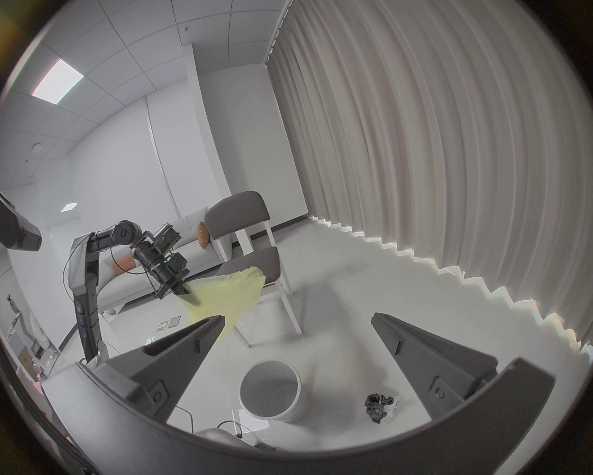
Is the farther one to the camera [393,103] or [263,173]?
[263,173]

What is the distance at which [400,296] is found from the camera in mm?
846

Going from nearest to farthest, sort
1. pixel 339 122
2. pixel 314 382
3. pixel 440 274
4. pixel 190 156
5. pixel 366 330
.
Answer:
1. pixel 314 382
2. pixel 366 330
3. pixel 440 274
4. pixel 339 122
5. pixel 190 156

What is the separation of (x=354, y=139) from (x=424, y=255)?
1.109 meters

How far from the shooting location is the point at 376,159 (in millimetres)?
1103

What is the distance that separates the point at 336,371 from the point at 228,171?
2.609 metres

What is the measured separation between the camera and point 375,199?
4.450 feet

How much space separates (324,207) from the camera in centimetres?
223.9

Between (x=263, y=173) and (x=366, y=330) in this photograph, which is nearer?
(x=366, y=330)

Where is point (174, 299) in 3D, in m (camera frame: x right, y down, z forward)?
(-1.425, 0.722, 1.519)

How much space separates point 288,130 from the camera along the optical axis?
7.392ft

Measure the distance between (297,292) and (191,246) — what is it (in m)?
1.515

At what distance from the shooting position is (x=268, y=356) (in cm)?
74.6

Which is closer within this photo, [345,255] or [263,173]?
[345,255]

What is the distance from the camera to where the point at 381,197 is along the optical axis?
120.8 cm

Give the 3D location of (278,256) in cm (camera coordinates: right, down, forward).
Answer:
(-9.7, 10.0, 87.0)

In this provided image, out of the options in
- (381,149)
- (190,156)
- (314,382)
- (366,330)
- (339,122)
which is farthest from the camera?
(190,156)

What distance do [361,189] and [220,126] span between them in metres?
2.242

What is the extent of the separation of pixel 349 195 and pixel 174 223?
229.9cm

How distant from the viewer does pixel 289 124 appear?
6.952ft

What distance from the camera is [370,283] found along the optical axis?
3.404 feet

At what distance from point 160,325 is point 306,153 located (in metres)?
2.651

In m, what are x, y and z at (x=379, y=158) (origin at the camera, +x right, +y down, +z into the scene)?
(0.658, -0.625, 1.092)
